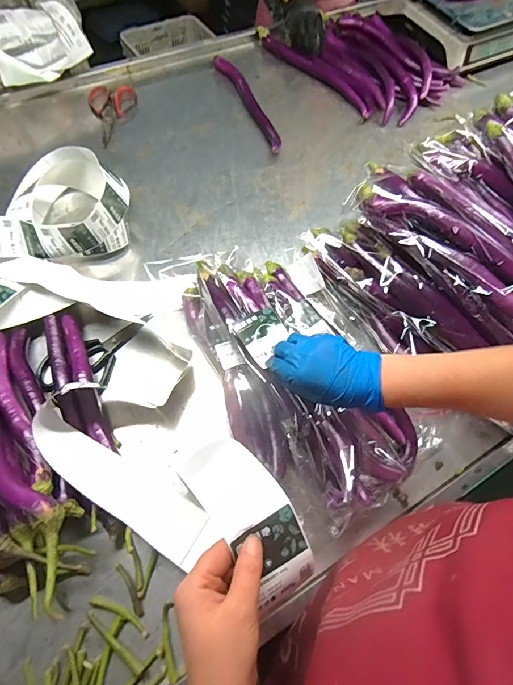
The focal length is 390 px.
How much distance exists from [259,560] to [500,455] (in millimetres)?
391

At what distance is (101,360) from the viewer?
57.2cm

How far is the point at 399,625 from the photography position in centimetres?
23.4

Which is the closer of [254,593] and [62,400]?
[254,593]

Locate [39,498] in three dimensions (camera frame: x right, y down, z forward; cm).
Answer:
(-22.0, 15.9, 39.5)

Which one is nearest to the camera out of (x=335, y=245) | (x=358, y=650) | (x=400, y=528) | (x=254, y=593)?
(x=358, y=650)

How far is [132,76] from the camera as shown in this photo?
2.960ft

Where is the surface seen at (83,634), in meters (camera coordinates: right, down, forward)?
(-0.189, 0.319, 0.425)

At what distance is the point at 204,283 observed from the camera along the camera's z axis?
555mm

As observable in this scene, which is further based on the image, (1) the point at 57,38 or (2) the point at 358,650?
(1) the point at 57,38

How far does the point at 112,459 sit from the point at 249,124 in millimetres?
731

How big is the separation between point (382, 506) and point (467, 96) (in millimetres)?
995

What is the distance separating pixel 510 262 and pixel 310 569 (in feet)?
1.39

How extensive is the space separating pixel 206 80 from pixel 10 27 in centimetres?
39.4

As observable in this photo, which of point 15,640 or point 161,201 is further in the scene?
point 161,201

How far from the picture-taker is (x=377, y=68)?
0.91 meters

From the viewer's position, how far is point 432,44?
39.06 inches

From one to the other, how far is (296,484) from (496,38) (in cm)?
114.2

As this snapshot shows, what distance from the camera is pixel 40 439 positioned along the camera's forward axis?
17.72 inches

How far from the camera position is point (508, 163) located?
53.5 cm

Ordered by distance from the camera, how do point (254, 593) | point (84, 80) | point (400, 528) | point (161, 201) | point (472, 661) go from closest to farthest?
point (472, 661), point (254, 593), point (400, 528), point (161, 201), point (84, 80)

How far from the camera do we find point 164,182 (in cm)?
74.6

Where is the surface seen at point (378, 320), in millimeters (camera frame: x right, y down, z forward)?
(188, -34, 602)
